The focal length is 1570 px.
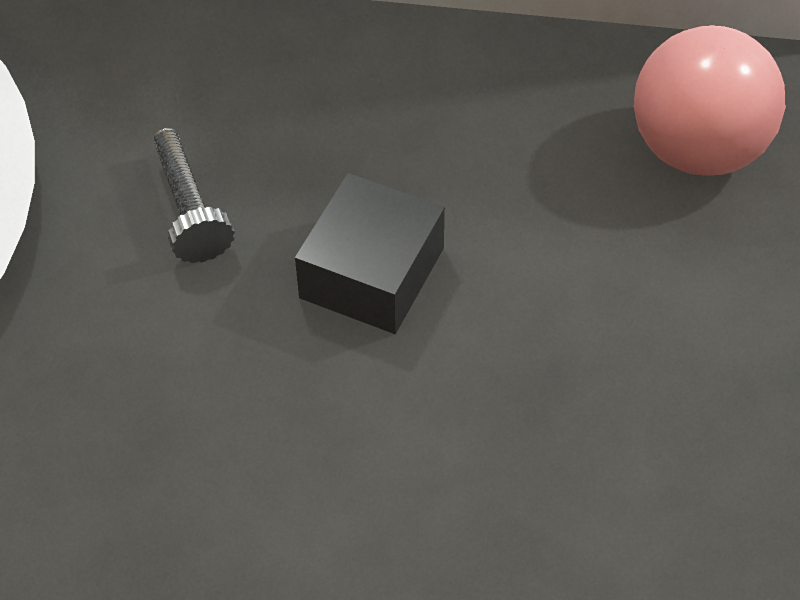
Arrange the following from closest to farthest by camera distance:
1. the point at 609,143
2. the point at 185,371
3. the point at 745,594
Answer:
the point at 745,594
the point at 185,371
the point at 609,143

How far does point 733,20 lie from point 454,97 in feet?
0.401

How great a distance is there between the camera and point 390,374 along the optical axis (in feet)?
1.845

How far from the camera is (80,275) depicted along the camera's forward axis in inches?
23.21

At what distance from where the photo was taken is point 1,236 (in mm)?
581

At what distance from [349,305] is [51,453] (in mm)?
117

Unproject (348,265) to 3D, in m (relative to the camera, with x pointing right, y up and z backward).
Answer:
(-0.018, 0.012, -0.560)

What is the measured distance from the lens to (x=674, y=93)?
1.894 feet

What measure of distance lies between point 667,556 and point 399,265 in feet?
0.451

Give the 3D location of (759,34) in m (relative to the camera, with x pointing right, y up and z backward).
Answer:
(0.151, 0.111, -0.659)

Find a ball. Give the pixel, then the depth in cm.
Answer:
(709, 100), 57.2 cm

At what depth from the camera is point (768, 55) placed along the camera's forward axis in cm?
58.6

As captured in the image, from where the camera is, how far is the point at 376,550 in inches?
20.55

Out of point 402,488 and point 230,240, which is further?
point 230,240

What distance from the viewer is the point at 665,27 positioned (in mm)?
663

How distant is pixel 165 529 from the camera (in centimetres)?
52.7

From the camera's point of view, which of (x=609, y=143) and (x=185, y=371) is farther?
(x=609, y=143)

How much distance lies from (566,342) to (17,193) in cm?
21.3
